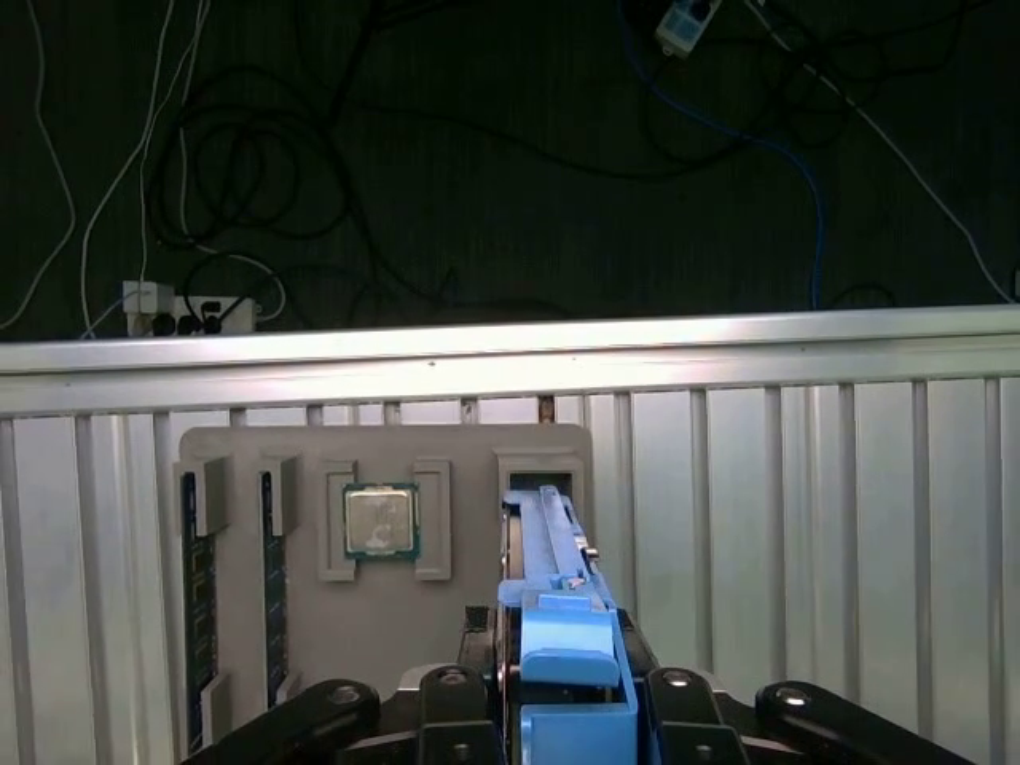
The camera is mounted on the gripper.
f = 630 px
Question: Could a parallel gripper set to 3 inches close around the processor chip? Write 1 for yes and 0 for no.
Answer: 1

Question: I'd like the distance from the camera to the processor chip. In inches, please. Round it.
Answer: About 12 inches from the camera.

